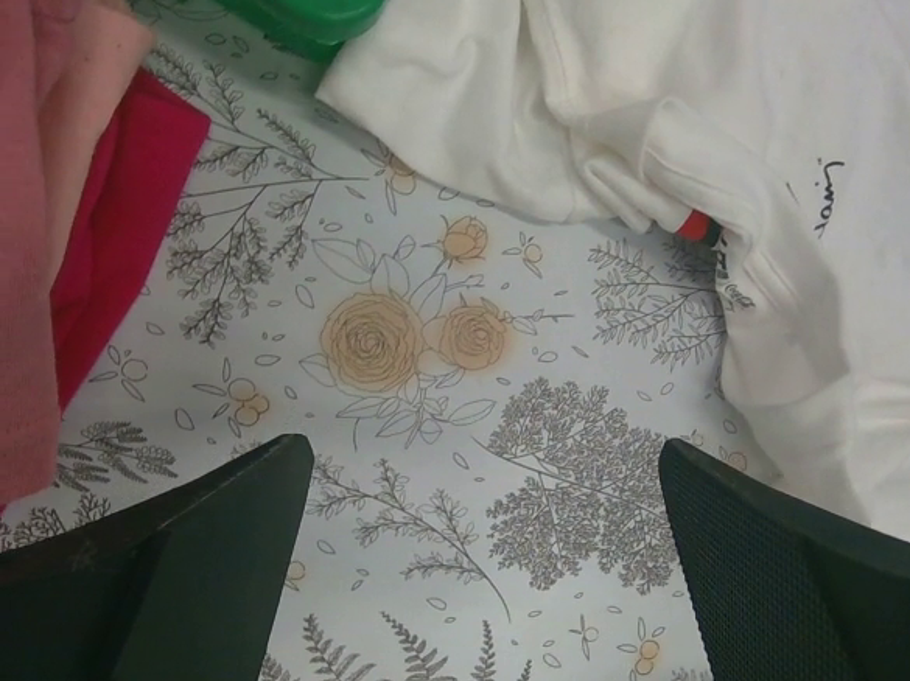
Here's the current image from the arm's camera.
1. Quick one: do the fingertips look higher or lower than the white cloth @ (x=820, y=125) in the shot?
The fingertips are lower in the shot.
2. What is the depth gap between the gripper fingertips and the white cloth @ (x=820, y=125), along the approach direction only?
19.0 cm more.
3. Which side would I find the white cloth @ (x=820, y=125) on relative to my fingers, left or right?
My answer: right.
